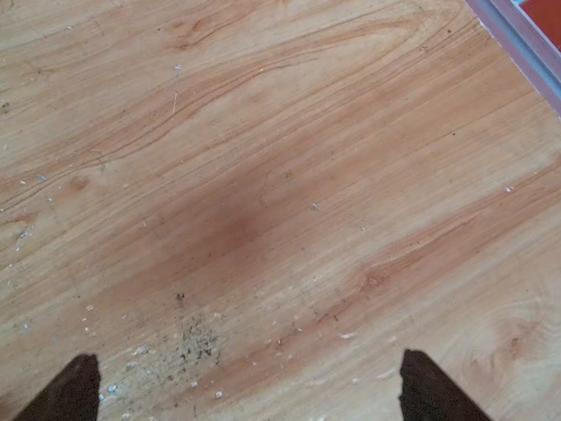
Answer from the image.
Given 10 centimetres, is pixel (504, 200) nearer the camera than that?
No.
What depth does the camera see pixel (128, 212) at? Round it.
20 centimetres.
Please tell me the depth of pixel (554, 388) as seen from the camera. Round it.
20 centimetres.
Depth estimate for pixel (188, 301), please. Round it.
19 centimetres.
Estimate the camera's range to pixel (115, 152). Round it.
20 centimetres.
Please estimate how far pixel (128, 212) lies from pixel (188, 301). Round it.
5 centimetres.
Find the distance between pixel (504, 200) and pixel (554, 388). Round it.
8 centimetres.
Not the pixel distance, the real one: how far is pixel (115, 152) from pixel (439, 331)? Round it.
19 centimetres.
